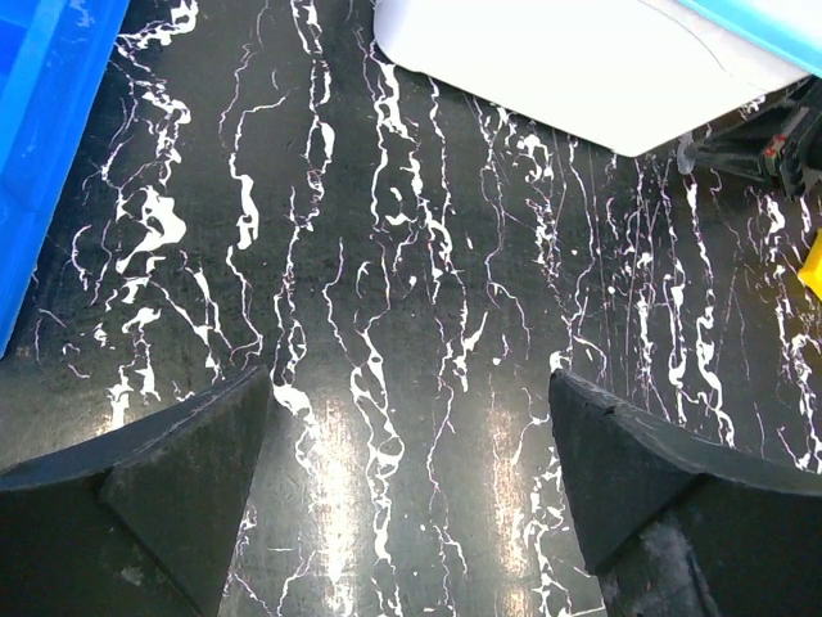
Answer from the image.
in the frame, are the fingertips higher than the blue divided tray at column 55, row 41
no
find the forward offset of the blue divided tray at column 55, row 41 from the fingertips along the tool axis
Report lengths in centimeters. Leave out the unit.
17.2
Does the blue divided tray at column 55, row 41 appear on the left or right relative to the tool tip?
left
